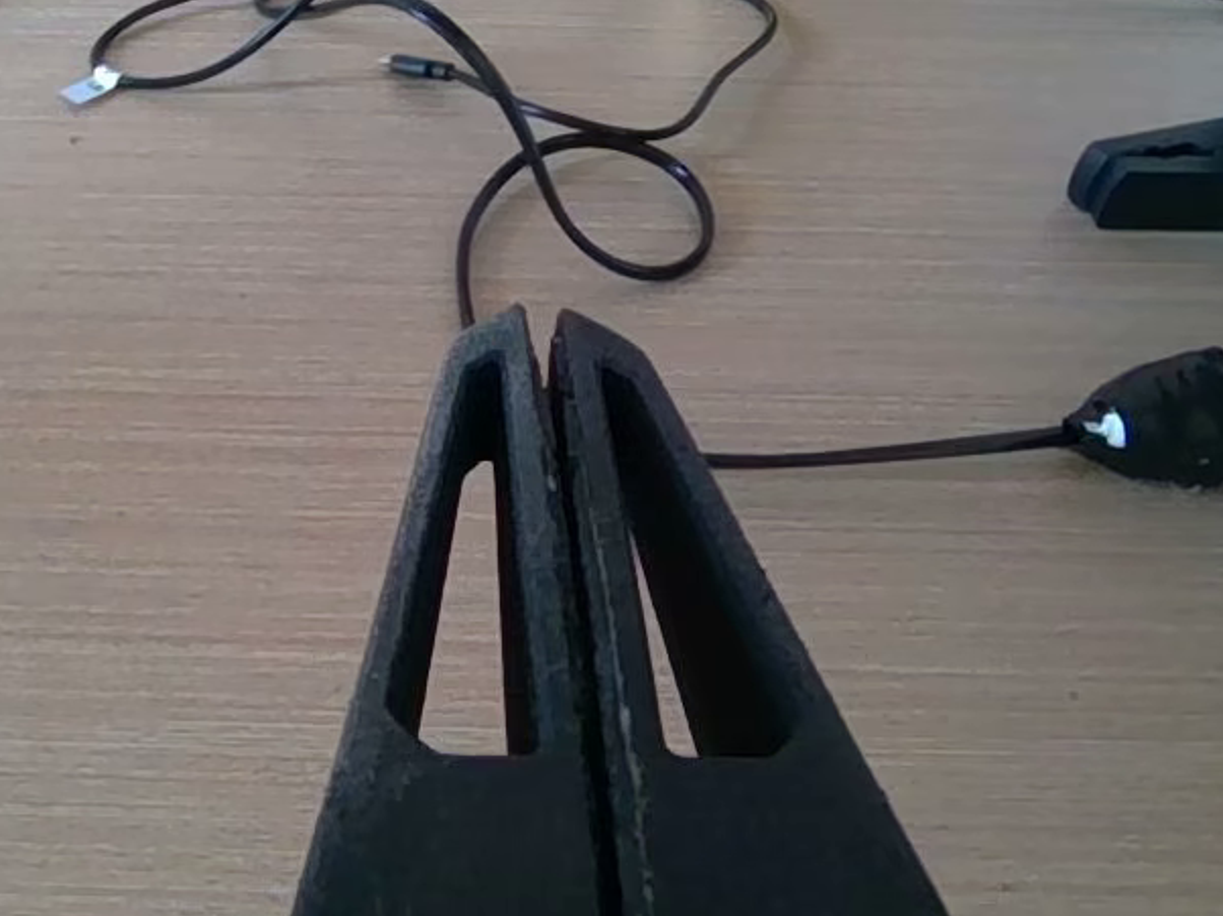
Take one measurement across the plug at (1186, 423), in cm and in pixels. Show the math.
True size ≈ 3.3 cm
Edge pixels: (1157, 359), (1215, 487)
Apparent size = √((1215 − 1157)² + (487 − 359)²) = 141 px
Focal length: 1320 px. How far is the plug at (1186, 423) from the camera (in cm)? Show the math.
Distance from the camera = focal length × true size / apparent size = 1320 × 3.3 / 141 = 30.9 cm
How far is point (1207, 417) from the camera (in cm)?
31.1
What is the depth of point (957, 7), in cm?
46.4
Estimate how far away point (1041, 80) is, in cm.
43.3
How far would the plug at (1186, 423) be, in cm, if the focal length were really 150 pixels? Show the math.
Distance from the camera = focal length × true size / apparent size = 150 × 3.3 / 141 = 3.5 cm
